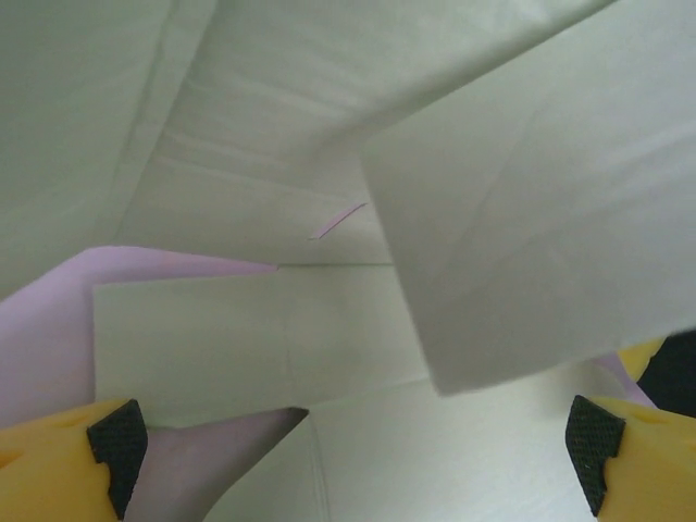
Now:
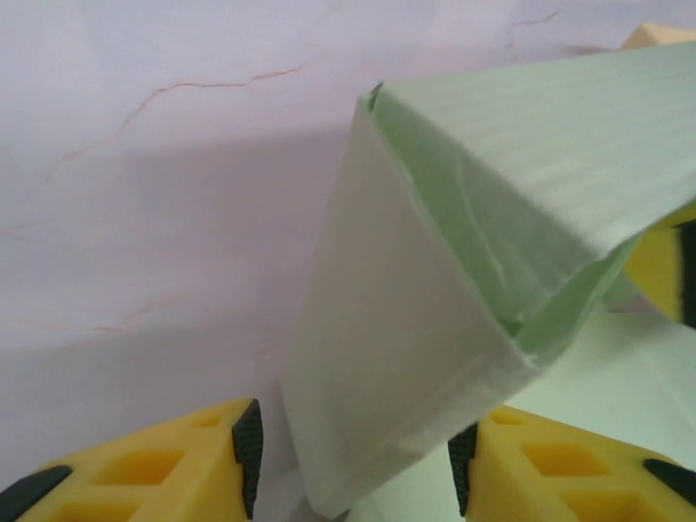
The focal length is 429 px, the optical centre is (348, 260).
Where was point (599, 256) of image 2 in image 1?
moved
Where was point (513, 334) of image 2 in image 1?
moved
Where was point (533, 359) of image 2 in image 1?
moved
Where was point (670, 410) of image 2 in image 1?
[556, 474]
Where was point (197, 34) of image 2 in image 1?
out of view
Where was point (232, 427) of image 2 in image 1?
on the gripper
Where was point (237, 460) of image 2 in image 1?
on the gripper
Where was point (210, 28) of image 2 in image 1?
out of view
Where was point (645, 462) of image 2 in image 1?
on the gripper
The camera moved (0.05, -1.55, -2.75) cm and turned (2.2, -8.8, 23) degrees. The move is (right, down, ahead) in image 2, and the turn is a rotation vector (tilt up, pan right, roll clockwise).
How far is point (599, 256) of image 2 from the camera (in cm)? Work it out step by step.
In image 1: it moved, so can't triangulate
Depth ~ 4.4 cm
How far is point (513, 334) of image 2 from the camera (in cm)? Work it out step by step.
In image 1: it moved, so can't triangulate
Depth ~ 4.9 cm
